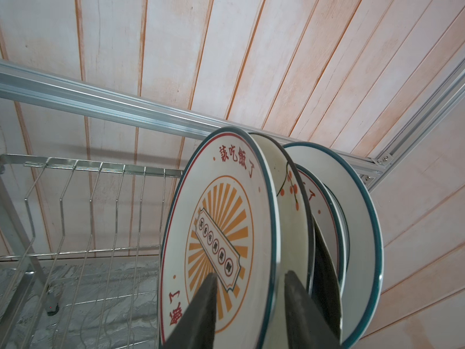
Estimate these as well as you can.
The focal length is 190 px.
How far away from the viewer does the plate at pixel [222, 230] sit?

16.7 centimeters

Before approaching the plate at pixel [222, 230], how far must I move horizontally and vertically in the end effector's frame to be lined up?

2.7 centimeters to the left, 2.8 centimeters down

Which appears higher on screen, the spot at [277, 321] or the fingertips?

the fingertips

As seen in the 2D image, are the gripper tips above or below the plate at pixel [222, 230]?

below

